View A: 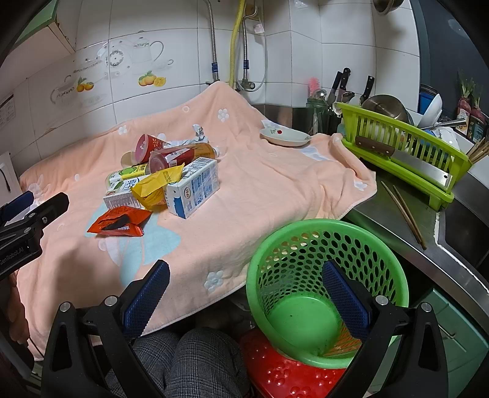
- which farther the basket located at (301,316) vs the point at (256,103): the point at (256,103)
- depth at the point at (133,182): 34.0 centimetres
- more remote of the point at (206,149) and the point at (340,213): the point at (206,149)
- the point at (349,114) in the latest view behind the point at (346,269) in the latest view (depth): 7.7 centimetres
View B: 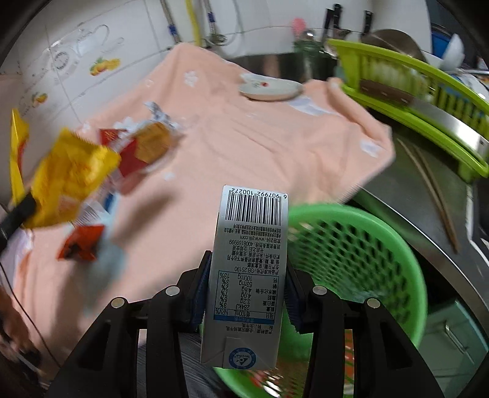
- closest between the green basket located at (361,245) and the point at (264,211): the point at (264,211)
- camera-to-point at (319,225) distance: 25.3 centimetres
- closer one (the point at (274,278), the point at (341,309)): the point at (341,309)
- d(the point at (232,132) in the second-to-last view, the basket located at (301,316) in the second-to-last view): 59.1 centimetres
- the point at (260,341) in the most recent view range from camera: 8.0 centimetres
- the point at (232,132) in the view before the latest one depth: 59.5 centimetres
